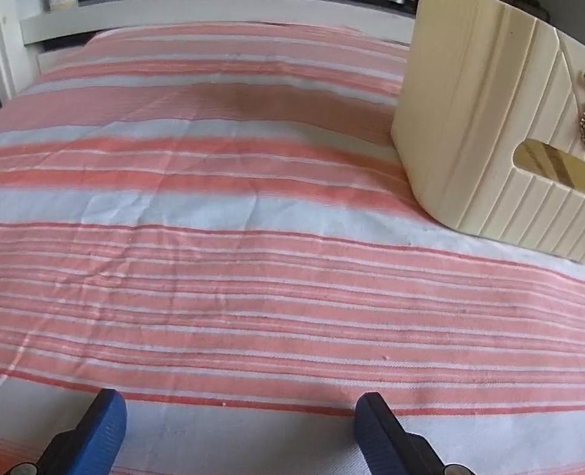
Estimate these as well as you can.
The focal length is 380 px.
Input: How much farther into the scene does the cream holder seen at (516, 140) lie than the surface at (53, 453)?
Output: 9.2 cm
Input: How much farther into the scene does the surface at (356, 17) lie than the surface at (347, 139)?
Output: 27.4 cm
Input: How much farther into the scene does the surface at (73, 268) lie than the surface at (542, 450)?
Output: 3.3 cm
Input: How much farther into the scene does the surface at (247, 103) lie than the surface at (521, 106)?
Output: 12.9 cm
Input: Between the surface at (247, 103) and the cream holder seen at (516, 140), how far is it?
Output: 19.0 cm
